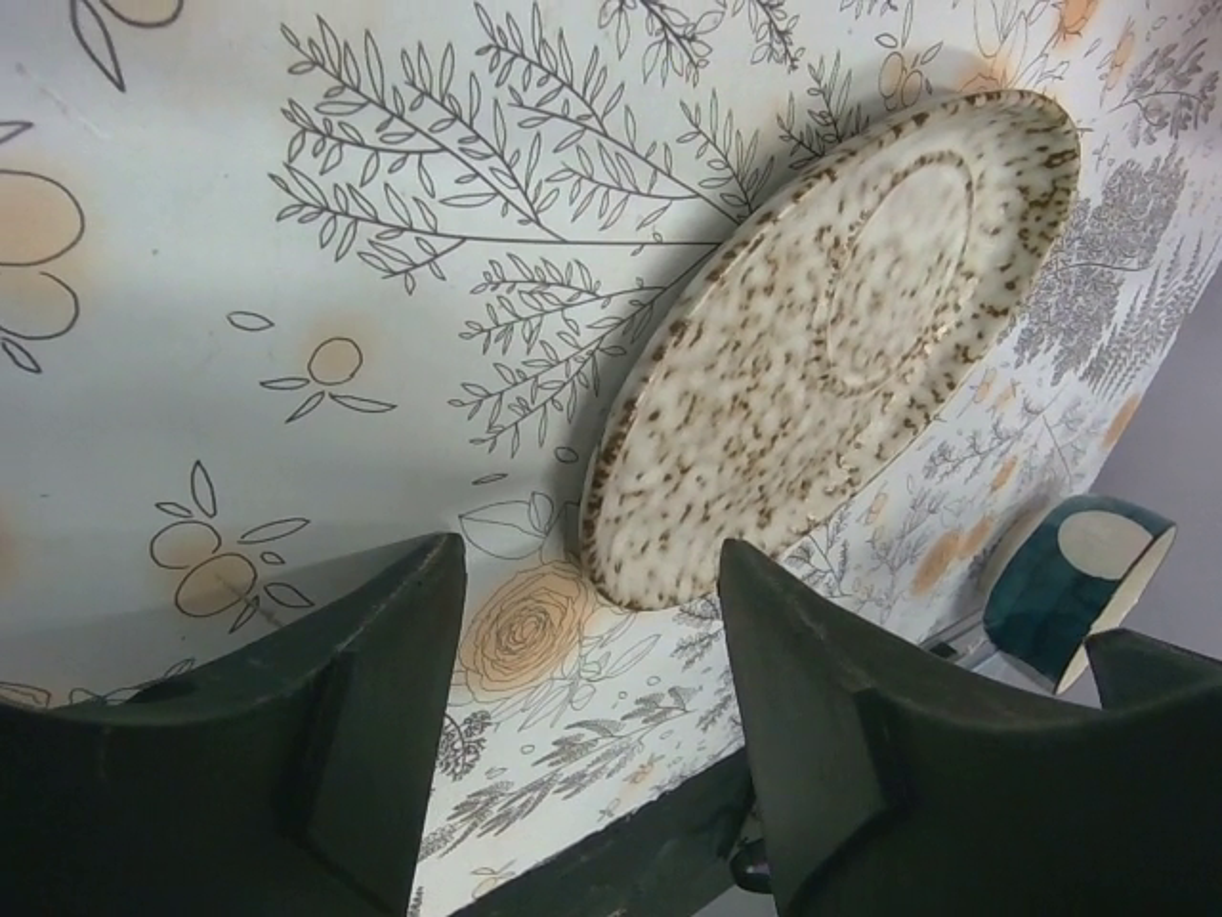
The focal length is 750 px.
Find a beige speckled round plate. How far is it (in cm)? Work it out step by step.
Pixel: (816, 344)
Edges: (588, 572), (1054, 106)
Size in the image = √((1054 − 588)² + (572 − 106)²) = 659 px
Physical size ≈ 16.1 cm
Distance = focal length × physical size ÷ size in the image = 750 × 16.1 ÷ 659 = 18.3 cm
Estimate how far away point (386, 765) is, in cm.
9.7
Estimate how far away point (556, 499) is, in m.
0.17
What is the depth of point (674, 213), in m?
0.15
